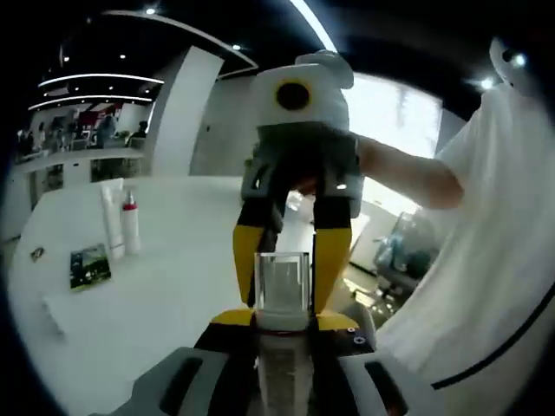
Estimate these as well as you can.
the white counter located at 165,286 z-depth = 0.3 meters.
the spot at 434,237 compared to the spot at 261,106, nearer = The spot at 261,106.
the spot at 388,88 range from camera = 1.6 meters.
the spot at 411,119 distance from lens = 1.6 meters.
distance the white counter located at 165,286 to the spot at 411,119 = 2.7 meters.
